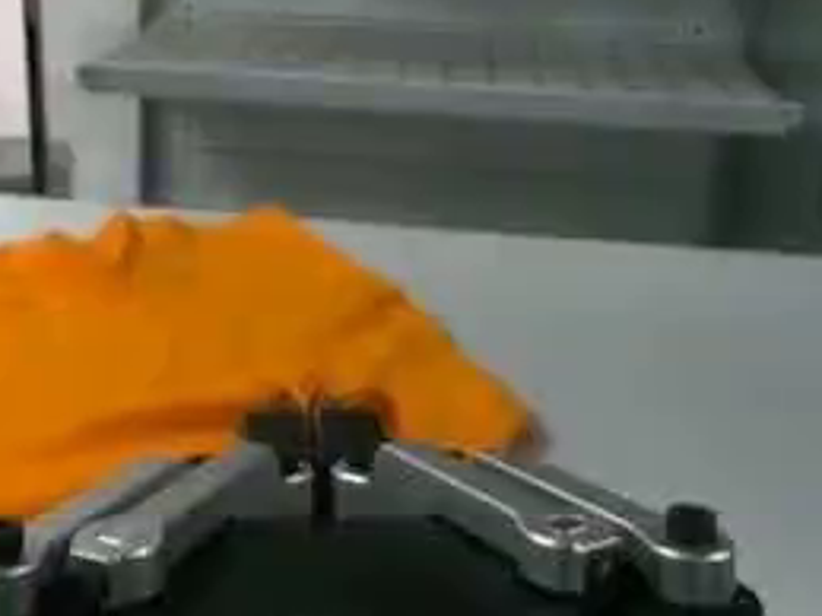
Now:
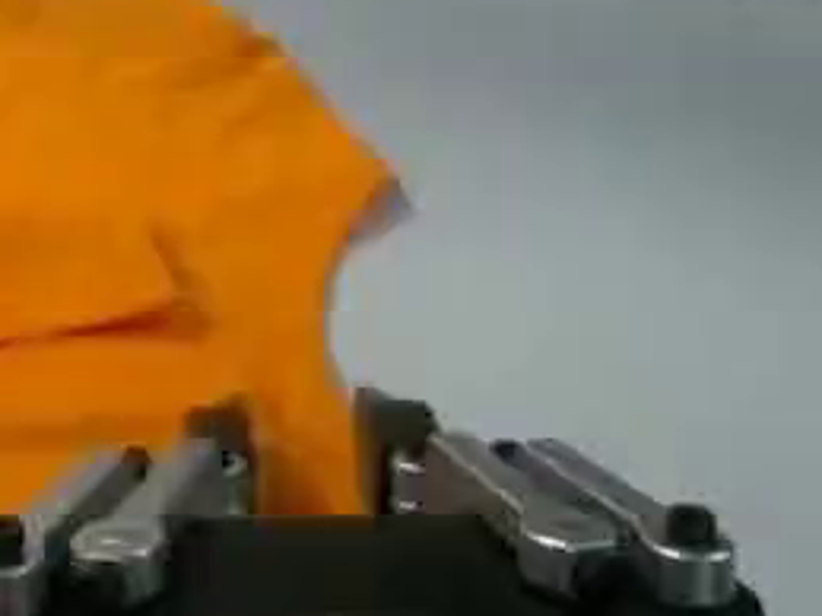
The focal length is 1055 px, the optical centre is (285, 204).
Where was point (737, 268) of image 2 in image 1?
out of view
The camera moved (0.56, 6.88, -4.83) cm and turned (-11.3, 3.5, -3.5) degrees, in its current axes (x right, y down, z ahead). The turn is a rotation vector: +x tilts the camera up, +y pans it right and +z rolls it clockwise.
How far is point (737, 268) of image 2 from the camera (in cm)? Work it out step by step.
Same point in image 1: out of view, so can't triangulate
Depth by eye ≈ 36.9 cm
